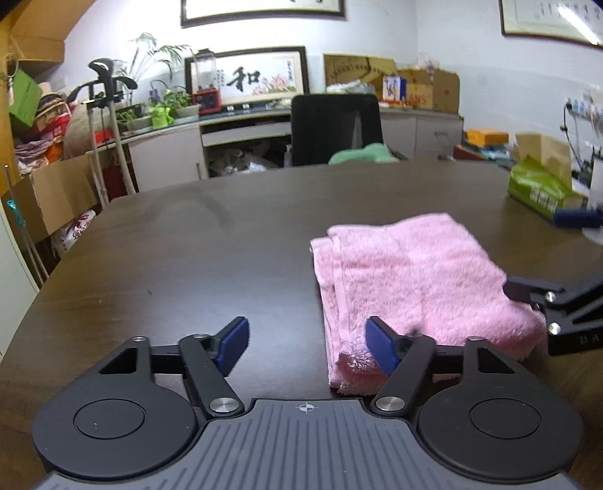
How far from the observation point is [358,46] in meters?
1.74

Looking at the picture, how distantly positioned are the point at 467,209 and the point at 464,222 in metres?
0.05

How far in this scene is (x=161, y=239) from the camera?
13.40 inches

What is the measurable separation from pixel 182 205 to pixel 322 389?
38.5 cm

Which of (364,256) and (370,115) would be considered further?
(370,115)

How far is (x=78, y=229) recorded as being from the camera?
116.5 centimetres

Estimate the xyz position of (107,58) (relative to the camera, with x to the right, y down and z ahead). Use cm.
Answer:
(-102.0, -99.7, 86.5)

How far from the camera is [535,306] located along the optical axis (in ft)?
0.46

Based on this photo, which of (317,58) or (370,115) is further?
(317,58)

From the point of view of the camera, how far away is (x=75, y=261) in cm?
30.3

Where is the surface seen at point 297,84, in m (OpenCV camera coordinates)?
(-0.084, -1.266, 1.798)

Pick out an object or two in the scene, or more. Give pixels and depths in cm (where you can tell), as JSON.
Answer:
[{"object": "green packet", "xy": [539, 188], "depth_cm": 36.9}, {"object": "brown paper bag", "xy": [547, 154]}, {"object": "pink towel", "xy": [411, 279], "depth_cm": 21.5}, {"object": "dark brown table", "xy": [211, 248], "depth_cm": 31.5}, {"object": "black office chair", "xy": [335, 128], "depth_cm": 131.2}, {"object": "green cloth", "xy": [362, 154], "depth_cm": 124.7}]

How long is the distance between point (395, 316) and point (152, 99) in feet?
6.52

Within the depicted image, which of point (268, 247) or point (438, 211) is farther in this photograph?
point (438, 211)

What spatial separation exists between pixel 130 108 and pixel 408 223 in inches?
71.17

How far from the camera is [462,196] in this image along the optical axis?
0.43 metres

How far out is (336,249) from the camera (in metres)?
0.26

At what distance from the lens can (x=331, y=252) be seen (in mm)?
257
